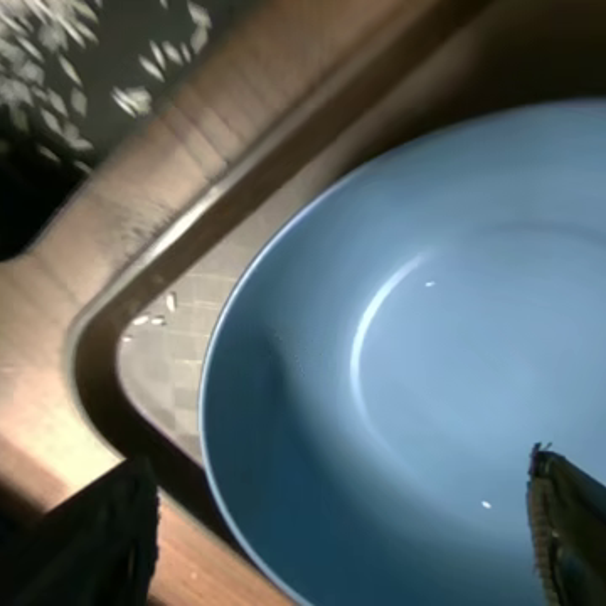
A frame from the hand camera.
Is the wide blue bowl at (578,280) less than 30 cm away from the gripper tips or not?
Yes

